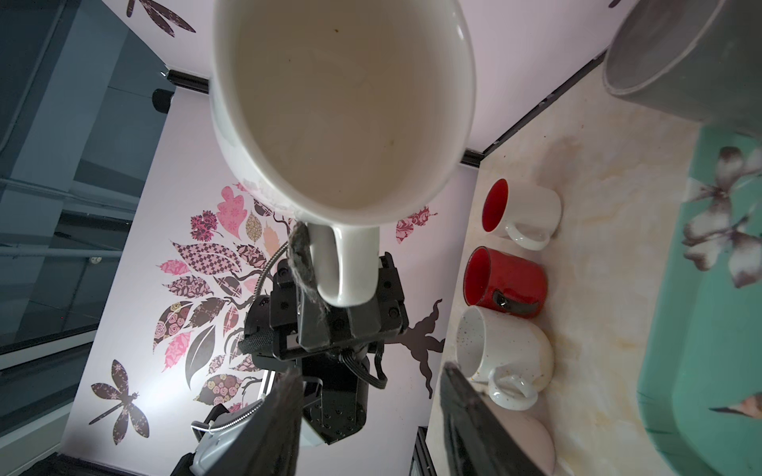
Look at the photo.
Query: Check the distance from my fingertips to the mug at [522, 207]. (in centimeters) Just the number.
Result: 35.8
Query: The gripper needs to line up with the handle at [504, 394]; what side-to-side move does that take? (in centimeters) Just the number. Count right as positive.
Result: 14.4
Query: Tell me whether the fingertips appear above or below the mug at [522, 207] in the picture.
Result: below
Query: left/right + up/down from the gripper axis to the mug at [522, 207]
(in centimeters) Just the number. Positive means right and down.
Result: (20.9, 5.3)
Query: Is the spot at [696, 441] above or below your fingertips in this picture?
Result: below
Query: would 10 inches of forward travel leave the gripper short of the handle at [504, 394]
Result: nope
